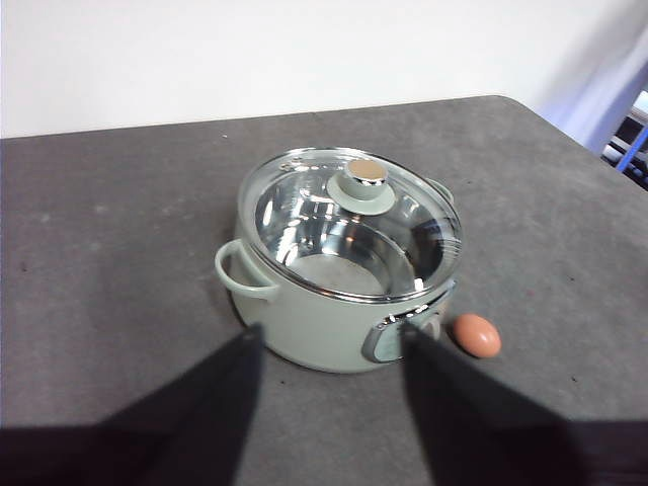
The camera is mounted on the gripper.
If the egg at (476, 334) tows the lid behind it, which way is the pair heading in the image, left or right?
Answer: right
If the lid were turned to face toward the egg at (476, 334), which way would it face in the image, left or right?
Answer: right
